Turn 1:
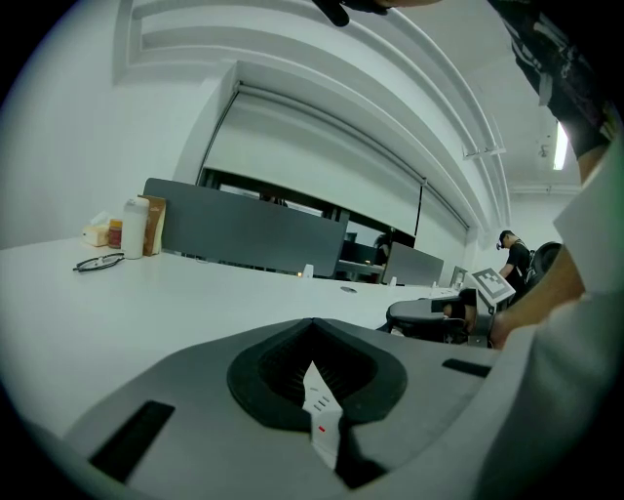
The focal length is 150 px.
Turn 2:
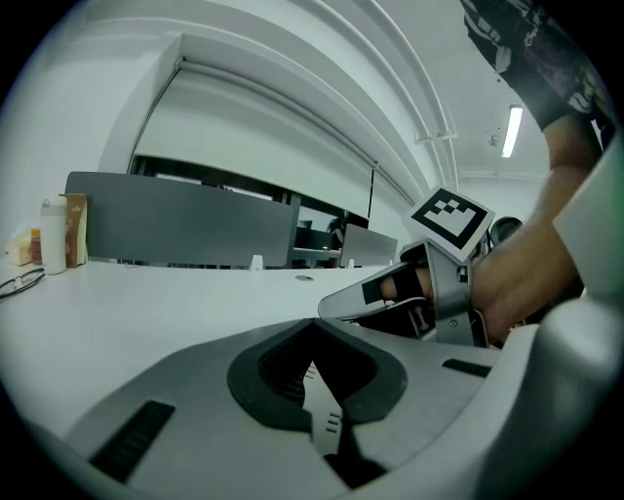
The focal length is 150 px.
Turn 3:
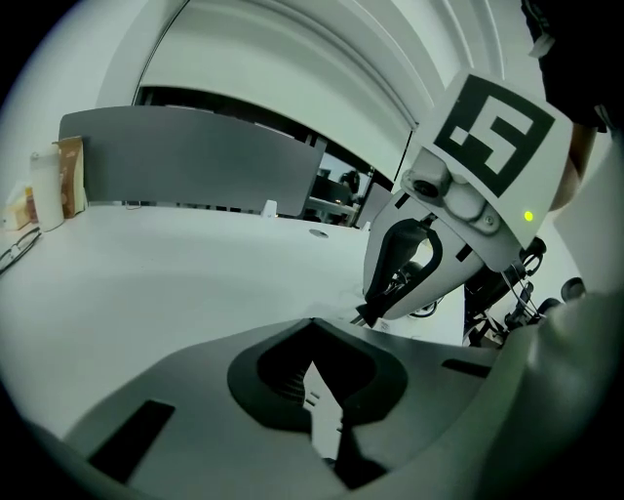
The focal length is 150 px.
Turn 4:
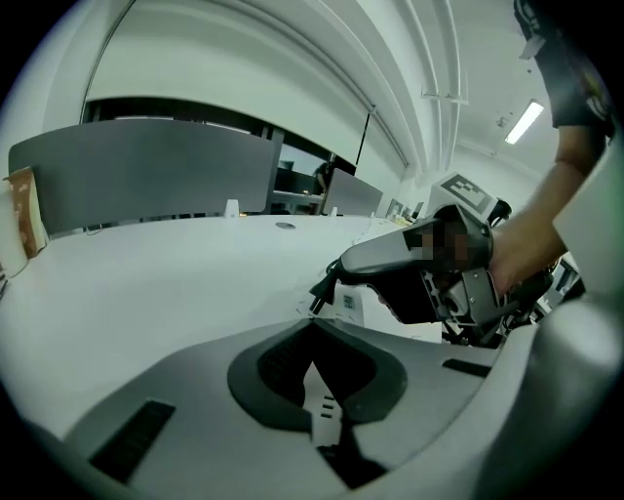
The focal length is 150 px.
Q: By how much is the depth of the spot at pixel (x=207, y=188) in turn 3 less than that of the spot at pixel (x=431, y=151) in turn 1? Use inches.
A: 25.8 inches
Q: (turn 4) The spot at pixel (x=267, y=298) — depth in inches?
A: approx. 7.4 inches
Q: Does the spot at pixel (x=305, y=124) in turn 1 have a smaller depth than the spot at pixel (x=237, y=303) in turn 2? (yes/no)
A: no
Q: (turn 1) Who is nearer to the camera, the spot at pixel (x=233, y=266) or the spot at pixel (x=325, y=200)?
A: the spot at pixel (x=233, y=266)
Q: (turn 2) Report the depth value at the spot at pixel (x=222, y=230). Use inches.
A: approx. 16.1 inches
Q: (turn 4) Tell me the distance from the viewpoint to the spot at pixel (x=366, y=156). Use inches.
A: approx. 51.0 inches
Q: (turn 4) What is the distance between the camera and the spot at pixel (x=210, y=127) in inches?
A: approx. 10.4 inches
